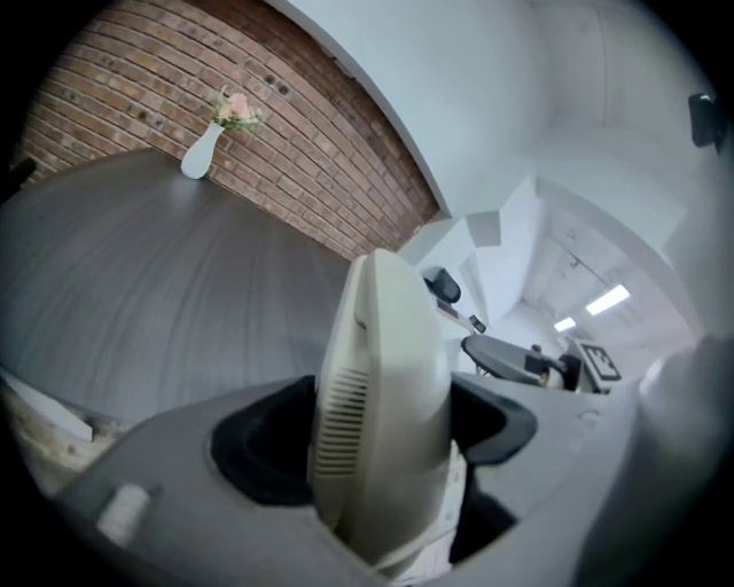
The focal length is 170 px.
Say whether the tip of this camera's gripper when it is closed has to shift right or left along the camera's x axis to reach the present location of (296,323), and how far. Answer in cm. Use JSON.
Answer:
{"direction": "left", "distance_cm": 17.9}

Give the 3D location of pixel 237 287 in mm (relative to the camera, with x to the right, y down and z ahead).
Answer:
(-278, -11, 306)

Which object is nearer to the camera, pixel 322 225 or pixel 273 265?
pixel 273 265

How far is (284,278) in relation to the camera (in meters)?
0.46

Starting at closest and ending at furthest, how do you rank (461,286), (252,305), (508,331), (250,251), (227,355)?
1. (227,355)
2. (252,305)
3. (250,251)
4. (461,286)
5. (508,331)

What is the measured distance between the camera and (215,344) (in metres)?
0.20

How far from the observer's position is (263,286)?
0.37 m

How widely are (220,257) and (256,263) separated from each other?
0.10 m

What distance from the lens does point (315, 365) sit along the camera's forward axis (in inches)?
12.71

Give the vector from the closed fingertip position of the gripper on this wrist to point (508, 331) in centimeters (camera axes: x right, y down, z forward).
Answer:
(403.3, 111.6, 416.0)

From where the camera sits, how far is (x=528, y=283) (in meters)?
3.60

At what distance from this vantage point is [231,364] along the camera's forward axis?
198 mm

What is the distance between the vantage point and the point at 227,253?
0.34 meters

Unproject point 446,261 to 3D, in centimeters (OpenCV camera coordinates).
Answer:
(57.9, -23.8, 126.8)

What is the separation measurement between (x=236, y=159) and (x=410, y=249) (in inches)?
44.35

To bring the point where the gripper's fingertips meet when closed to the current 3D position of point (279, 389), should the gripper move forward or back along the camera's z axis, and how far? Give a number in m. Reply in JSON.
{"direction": "back", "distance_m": 0.046}

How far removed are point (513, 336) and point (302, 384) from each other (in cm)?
595.8

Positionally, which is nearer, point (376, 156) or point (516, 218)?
point (376, 156)

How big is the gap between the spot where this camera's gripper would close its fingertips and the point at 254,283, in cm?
37.4

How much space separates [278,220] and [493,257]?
2077 mm

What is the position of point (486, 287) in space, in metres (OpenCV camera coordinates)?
(1.615, -0.075, 2.171)

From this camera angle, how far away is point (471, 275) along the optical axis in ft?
6.88

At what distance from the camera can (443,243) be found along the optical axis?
3.670ft

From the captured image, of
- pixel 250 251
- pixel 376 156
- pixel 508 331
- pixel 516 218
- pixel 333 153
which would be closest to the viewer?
pixel 250 251

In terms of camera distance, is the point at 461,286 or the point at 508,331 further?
the point at 508,331

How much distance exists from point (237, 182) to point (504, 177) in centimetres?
155.7

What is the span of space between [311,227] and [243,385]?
2.765 feet
